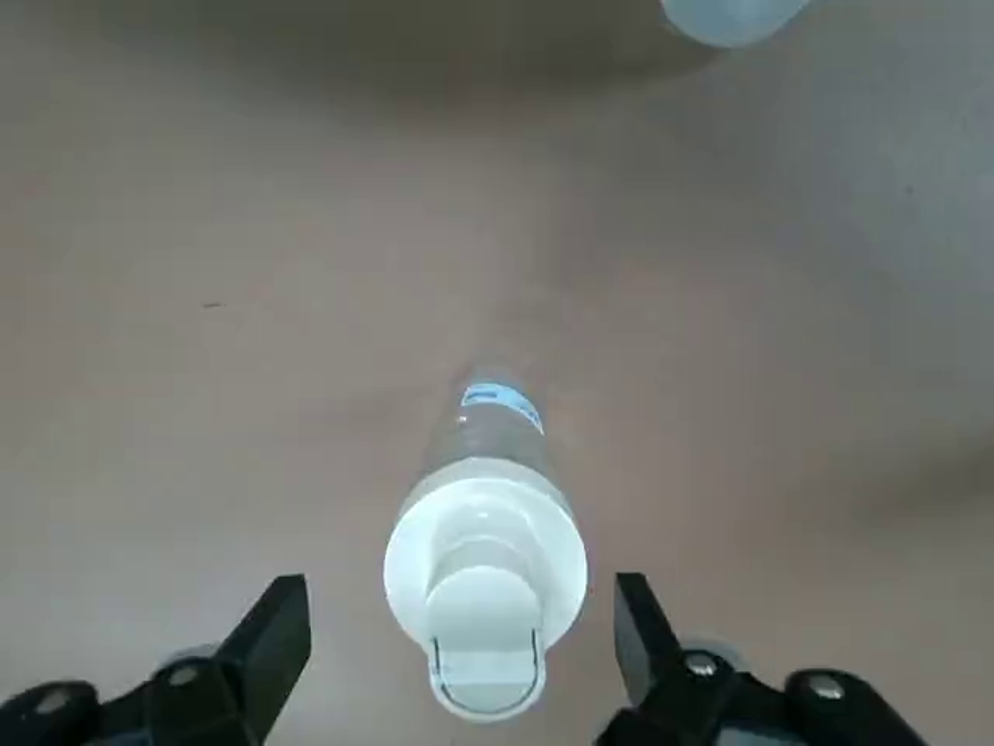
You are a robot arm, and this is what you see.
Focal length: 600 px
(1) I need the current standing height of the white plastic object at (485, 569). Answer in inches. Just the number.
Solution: 10.0
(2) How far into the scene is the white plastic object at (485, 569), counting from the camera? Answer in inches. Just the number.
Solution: 5.4
